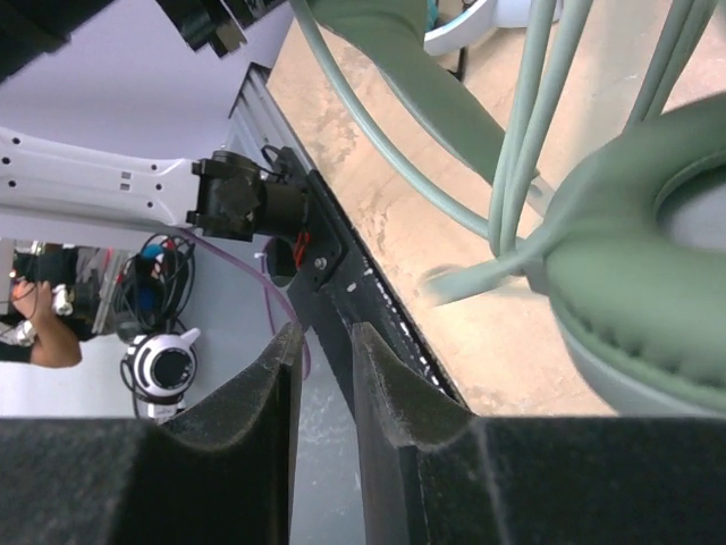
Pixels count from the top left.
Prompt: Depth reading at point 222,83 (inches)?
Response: Around 29.3 in.

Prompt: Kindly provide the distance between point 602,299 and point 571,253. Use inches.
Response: Around 0.6 in.

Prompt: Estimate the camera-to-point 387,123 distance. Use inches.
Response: Around 19.4 in.

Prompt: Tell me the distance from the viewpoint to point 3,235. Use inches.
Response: Around 31.3 in.

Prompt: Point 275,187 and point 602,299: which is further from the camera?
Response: Point 275,187.

